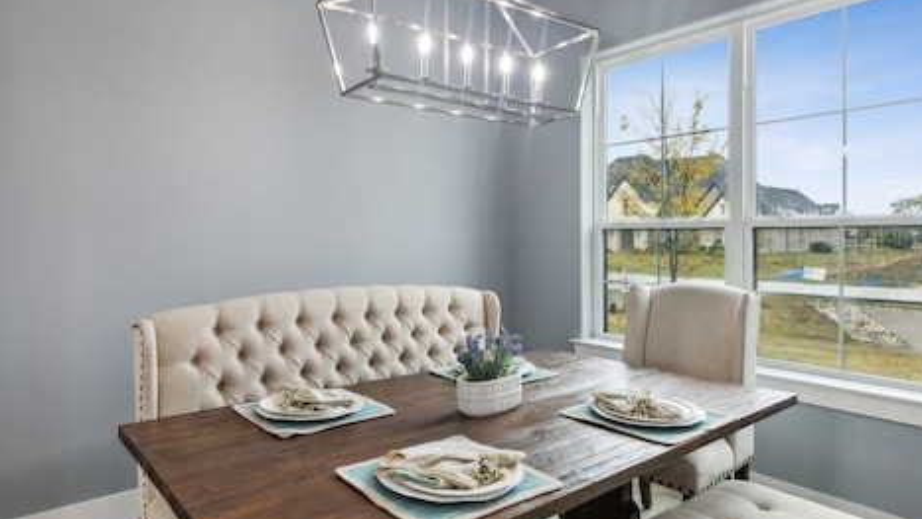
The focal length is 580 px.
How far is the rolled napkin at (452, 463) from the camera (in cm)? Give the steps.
Edge pixels: (380, 463), (521, 463)
Real size ≈ 28.4 cm
Size in the image = 521 - 380 = 141 px
Distance = focal length * real size / size in the image = 580 * 28.4 / 141 = 116.8 cm
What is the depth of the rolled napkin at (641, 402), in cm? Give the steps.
Edge pixels: (591, 398), (691, 412)
Real size ≈ 27.0 cm
Size in the image = sqrt((691 - 591)^2 + (412 - 398)^2) = 101 px
Distance = focal length * real size / size in the image = 580 * 27.0 / 101 = 155.0 cm
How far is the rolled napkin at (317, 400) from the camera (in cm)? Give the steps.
Edge pixels: (279, 397), (354, 401)
Real size ≈ 21.1 cm
Size in the image = sqrt((354 - 279)^2 + (401 - 397)^2) = 75 px
Distance = focal length * real size / size in the image = 580 * 21.1 / 75 = 163.2 cm
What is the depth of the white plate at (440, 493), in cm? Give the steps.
Edge pixels: (377, 482), (523, 476)
Real size ≈ 27.5 cm
Size in the image = sqrt((523 - 377)^2 + (482 - 476)^2) = 146 px
Distance = focal length * real size / size in the image = 580 * 27.5 / 146 = 109.2 cm
